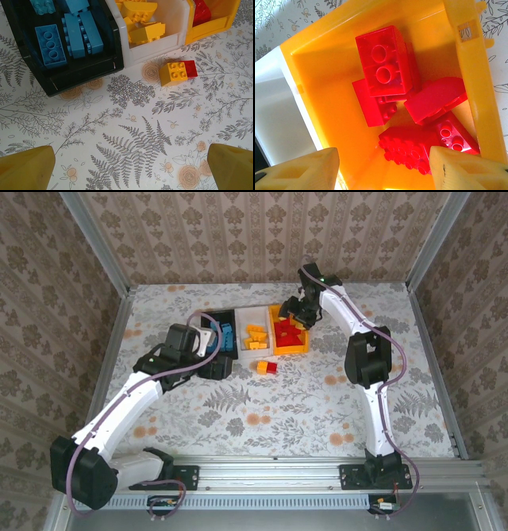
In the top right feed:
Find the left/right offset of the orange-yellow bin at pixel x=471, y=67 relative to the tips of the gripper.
3.8 cm right
